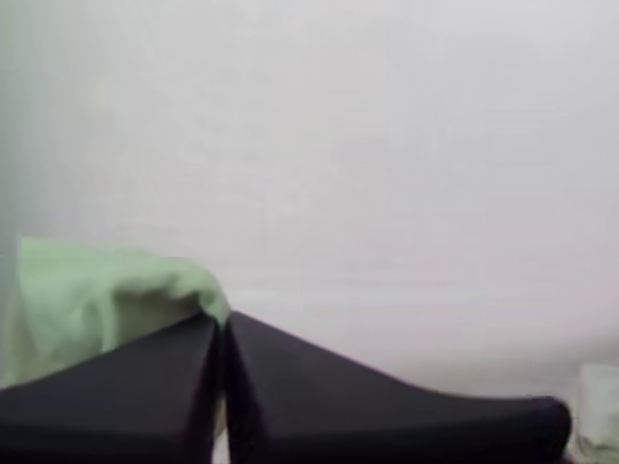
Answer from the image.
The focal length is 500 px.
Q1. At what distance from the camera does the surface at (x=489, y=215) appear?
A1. 62.4 centimeters from the camera.

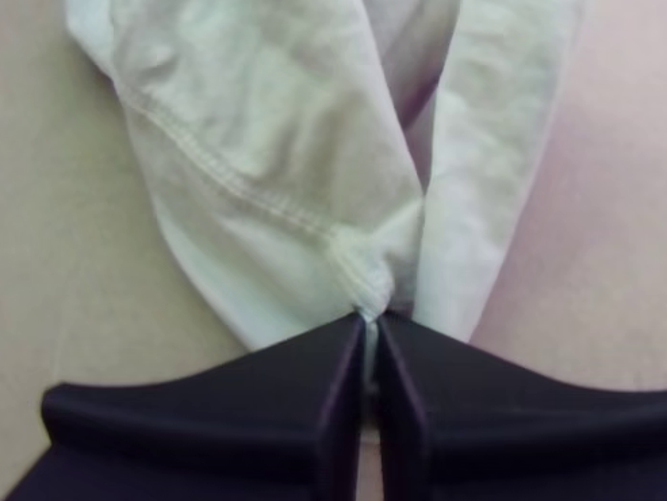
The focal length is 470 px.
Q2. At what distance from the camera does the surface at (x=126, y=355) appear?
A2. 11.8 centimeters from the camera.

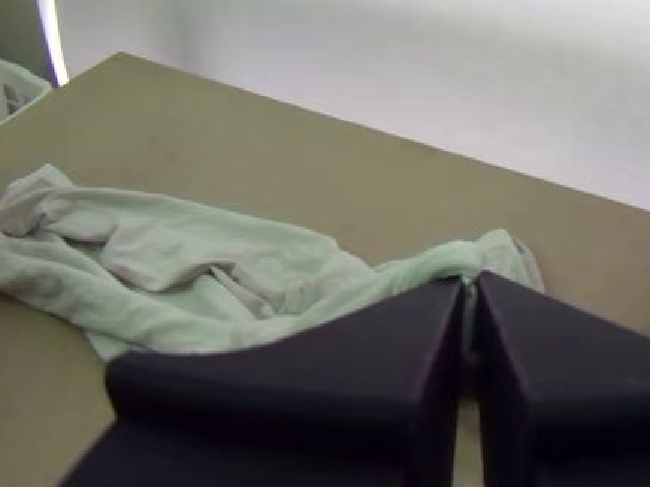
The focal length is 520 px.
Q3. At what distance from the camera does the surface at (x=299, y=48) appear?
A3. 63.3 centimeters from the camera.

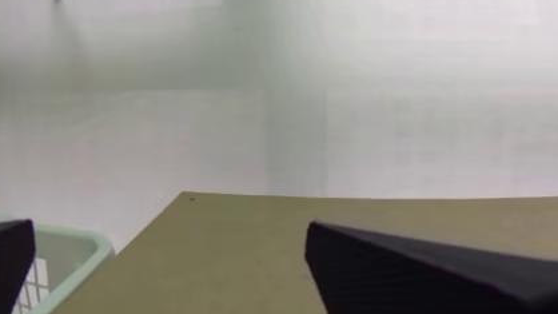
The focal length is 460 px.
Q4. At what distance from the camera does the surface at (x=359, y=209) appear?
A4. 53.9 centimeters from the camera.

